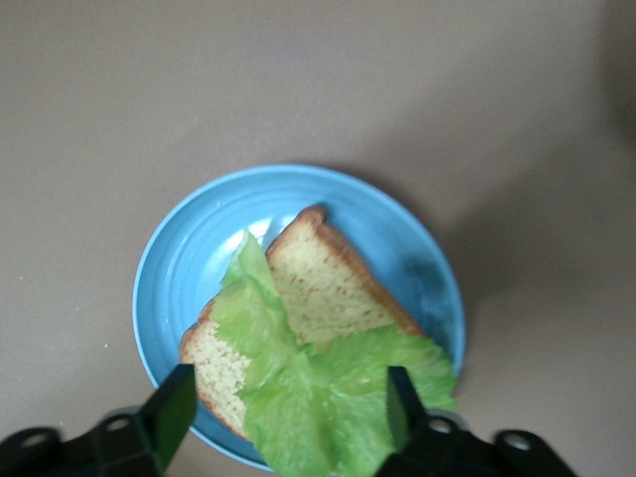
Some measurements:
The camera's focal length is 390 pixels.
Prompt: What is the direct line distance between the spot at pixel (43, 72) and the spot at pixel (451, 313) in centimetres?
Response: 29.0 centimeters

Prompt: Tell me the distance from the camera to the spot at pixel (300, 333). Give it in centimetres.
Response: 22.7 centimeters

Prompt: how far between the spot at pixel (75, 49) and the spot at pixel (452, 160)
Give it in centimetres.
Response: 23.8 centimeters

Prompt: Work out how far the spot at pixel (43, 72) is from the camera's viewpoint. Give it in centimetres.
Response: 24.2 centimeters

